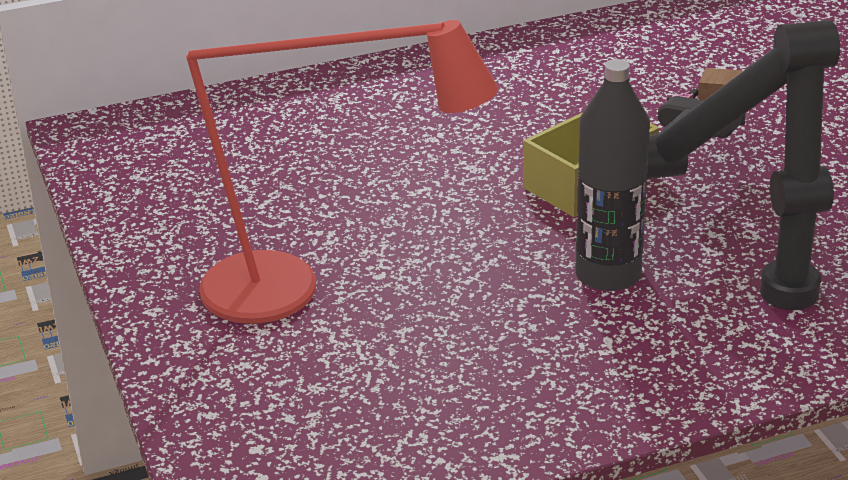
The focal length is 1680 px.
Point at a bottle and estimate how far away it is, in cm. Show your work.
Pixel: (612, 184)
Endpoints: (578, 173), (646, 176)
Apparent span = sqrt((646 - 578)^2 + (176 - 173)^2) = 68 px
Real span: about 8.6 cm
Depth = focal length * real span / apparent span = 1680 * 8.6 / 68 = 212.5 cm
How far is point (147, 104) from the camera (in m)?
2.65
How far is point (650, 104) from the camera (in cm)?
260.6
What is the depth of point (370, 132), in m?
2.56
